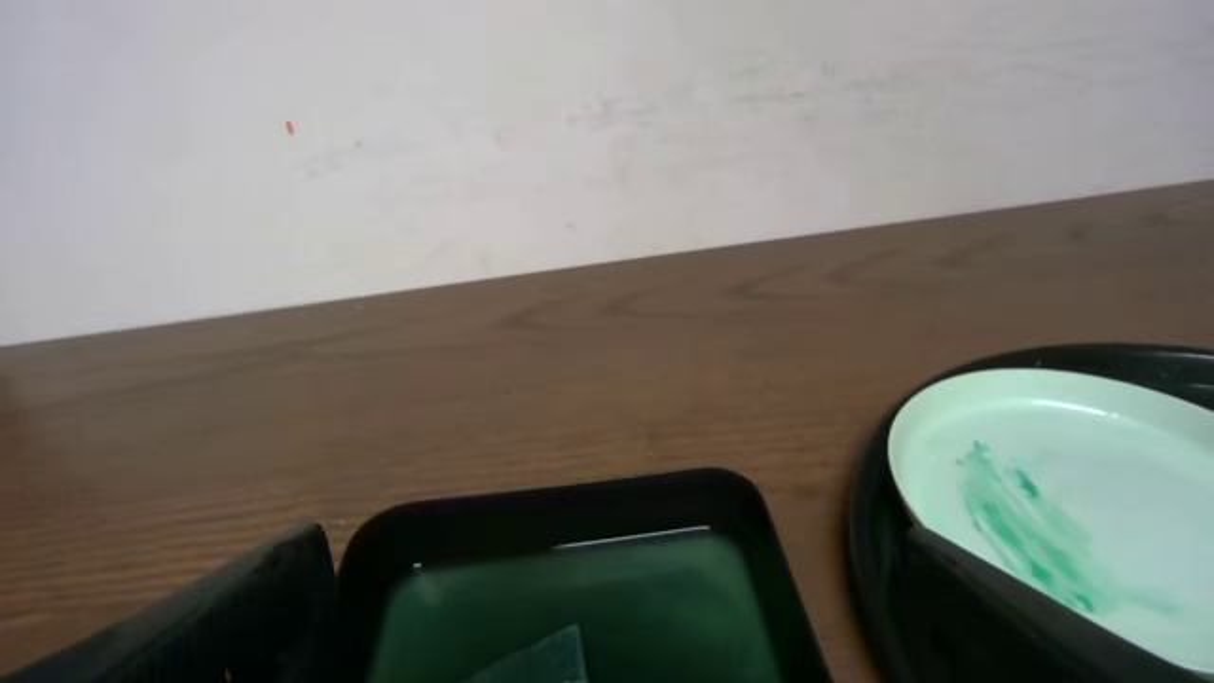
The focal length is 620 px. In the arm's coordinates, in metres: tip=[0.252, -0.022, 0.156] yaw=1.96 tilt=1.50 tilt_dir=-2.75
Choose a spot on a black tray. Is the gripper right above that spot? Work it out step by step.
Black tray: at (958, 625)
Spot straight below the gripper: below the picture
Gap right in the picture ≈ 0.045 m
Gap up in the picture ≈ -0.016 m, after correcting for the viewing angle (in raw pixels, the point is above the landing spot)
Picture right, in the arm's axes = (cos(yaw), sin(yaw)) = (cos(1.96), sin(1.96)) = (-0.379, 0.925)
Picture up, in the arm's axes = (-sin(yaw), cos(yaw)) = (-0.925, -0.379)
Move = gap right × picture right + gap up × picture up = 0.045 × (-0.379, 0.925) + (-0.016) × (-0.925, -0.379) = (-0.002, 0.048) m
Goal = tip + move = (0.252, -0.022) + (-0.002, 0.048) = (0.250, 0.026) m
Distance to move = √((-0.002)² + 0.048²) = 0.048 m
Lined up (within 0.02 m)? 0.048 ≥ 0.02, so no
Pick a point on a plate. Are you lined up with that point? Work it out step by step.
Plate: at (1051, 463)
Spot straight below the gripper: below the picture
Gap right in the picture ≈ 0.216 m
Gap up in the picture ≈ 0.177 m
Picture right, in the arm's axes = (cos(yaw), sin(yaw)) = (cos(1.96), sin(1.96)) = (-0.379, 0.925)
Picture up, in the arm's axes = (-sin(yaw), cos(yaw)) = (-0.925, -0.379)
Move = gap right × picture right + gap up × picture up = 0.216 × (-0.379, 0.925) + 0.177 × (-0.925, -0.379) = (-0.246, 0.133) m
Goal = tip + move = (0.252, -0.022) + (-0.246, 0.133) = (0.006, 0.111) m
Distance to move = √((-0.246)² + 0.133²) = 0.280 m
Lined up (within 0.02 m)? 0.280 ≥ 0.02, so no
